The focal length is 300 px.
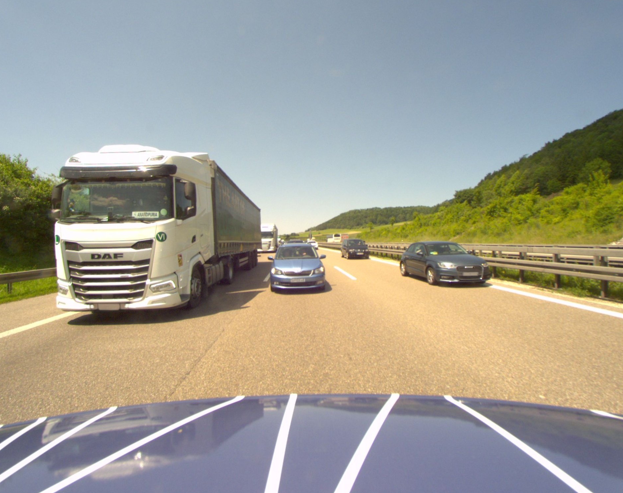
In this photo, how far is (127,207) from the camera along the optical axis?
6.99 m

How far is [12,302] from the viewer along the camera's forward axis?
27.2 feet

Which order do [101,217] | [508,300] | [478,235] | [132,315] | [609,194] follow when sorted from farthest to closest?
[478,235] → [609,194] → [508,300] → [101,217] → [132,315]

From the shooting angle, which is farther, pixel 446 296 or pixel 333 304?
pixel 446 296

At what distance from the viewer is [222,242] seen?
9515 millimetres

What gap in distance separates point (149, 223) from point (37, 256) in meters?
14.0

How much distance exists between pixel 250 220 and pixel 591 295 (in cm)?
1378

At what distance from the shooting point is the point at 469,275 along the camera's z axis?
9.67m

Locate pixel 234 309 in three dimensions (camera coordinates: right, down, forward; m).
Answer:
(-1.97, 1.57, 7.41)

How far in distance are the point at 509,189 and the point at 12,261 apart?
67361 millimetres

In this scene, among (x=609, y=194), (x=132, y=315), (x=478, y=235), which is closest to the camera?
(x=132, y=315)

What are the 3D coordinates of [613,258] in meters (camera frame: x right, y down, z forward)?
(6.85, 0.27, 7.35)

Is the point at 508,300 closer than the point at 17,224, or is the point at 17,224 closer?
the point at 508,300

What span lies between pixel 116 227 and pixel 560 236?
44.7 metres

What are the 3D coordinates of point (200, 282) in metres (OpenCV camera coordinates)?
(-2.90, 0.91, 7.54)

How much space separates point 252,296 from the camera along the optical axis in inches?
364

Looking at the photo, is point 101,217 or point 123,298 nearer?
point 123,298

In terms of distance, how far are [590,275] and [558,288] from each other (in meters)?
1.49

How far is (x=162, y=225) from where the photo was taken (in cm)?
564

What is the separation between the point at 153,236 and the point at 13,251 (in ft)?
45.2

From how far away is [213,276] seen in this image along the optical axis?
28.6ft

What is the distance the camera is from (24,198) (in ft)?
43.8

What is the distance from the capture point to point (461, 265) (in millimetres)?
9609
